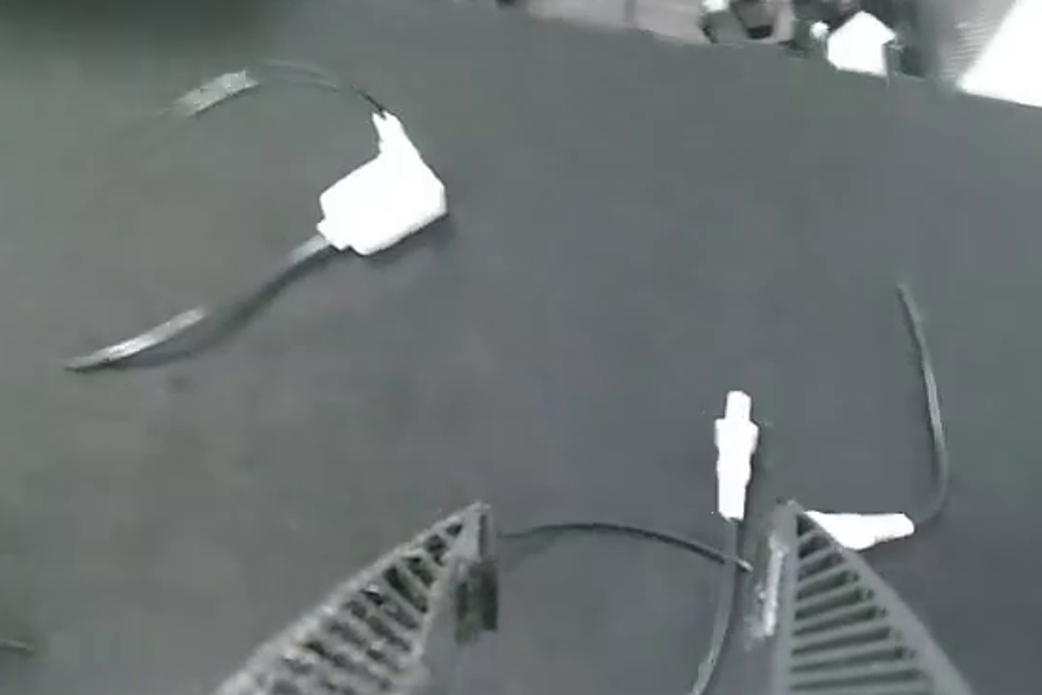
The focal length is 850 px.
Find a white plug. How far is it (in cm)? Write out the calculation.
Pixel: (393, 197)
Edges: (317, 226), (420, 156)
Size in the image = √((420 − 317)² + (226 − 156)²) = 125 px
Actual size ≈ 5.9 cm
Depth = focal length × actual size / size in the image = 850 × 5.9 / 125 = 40.1 cm
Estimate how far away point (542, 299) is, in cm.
39.4
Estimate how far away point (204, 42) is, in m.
0.44
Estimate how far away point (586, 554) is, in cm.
35.0
